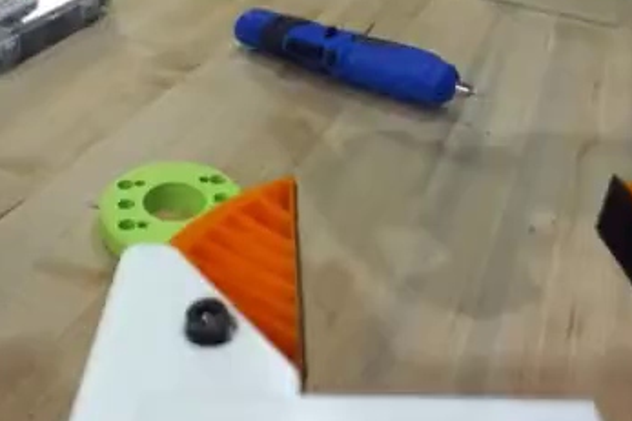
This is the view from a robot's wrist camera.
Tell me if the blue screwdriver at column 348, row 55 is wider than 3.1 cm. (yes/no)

yes

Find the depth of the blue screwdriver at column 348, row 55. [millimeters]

564 mm

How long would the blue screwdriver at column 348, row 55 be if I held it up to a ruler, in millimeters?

221 mm

